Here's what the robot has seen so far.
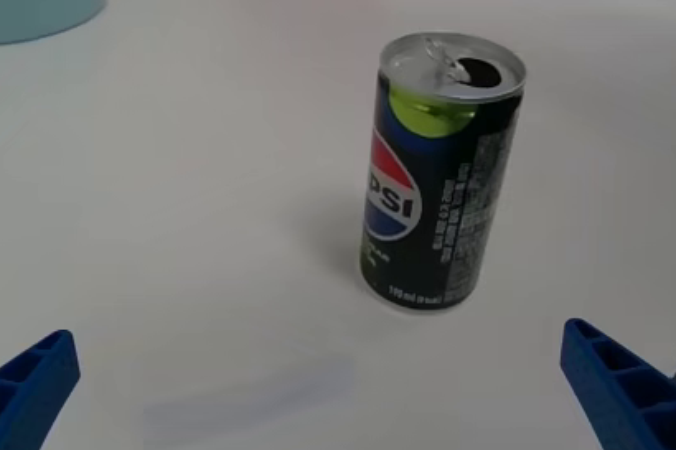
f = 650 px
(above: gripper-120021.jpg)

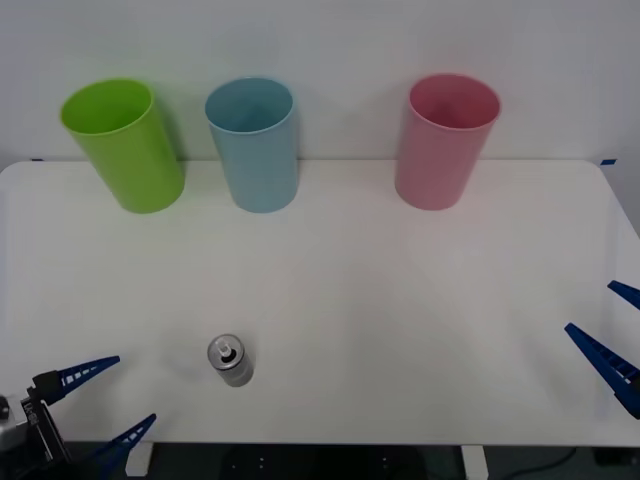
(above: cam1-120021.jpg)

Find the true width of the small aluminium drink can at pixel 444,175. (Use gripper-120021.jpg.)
approximately 5.0 cm
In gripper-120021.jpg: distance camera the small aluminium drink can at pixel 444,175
approximately 23.0 cm
